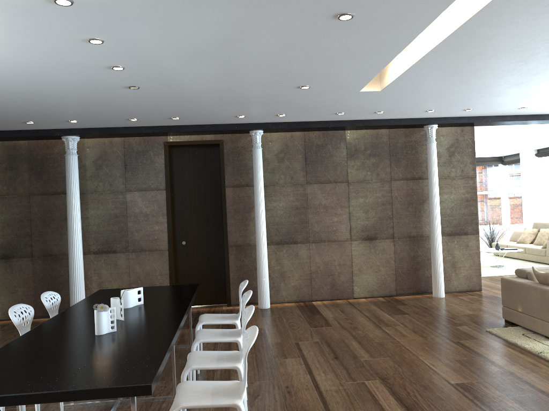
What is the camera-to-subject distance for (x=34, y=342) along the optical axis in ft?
11.2

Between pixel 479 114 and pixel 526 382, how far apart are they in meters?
4.86

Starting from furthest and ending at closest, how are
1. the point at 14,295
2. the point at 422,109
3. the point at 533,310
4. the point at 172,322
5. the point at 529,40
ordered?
the point at 14,295 → the point at 422,109 → the point at 533,310 → the point at 529,40 → the point at 172,322

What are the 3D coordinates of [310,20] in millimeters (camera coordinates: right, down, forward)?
(264, -1371, 3520)

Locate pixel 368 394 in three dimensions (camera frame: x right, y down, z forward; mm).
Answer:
(800, 1606, 4041)

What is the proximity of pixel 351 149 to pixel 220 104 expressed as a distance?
9.38ft

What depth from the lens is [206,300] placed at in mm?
8154

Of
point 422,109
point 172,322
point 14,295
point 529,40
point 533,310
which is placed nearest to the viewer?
point 172,322

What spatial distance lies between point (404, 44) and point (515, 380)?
3.11 m

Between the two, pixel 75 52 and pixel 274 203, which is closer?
pixel 75 52

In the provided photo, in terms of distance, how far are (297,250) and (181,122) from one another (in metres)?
2.85

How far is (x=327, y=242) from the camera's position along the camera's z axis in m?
8.11

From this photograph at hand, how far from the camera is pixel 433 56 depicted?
4.54 metres

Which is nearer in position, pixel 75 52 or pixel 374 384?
pixel 75 52

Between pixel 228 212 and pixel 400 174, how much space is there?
303 cm

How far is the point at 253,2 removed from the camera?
10.4ft

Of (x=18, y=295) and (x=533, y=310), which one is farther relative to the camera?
(x=18, y=295)

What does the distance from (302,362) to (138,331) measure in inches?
79.4

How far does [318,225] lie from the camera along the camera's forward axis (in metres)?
8.09

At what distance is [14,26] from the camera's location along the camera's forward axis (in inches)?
133

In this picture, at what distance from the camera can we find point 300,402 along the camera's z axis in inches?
155

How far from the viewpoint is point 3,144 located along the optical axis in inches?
302

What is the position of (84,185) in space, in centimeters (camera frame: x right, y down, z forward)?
(-311, -32, 778)
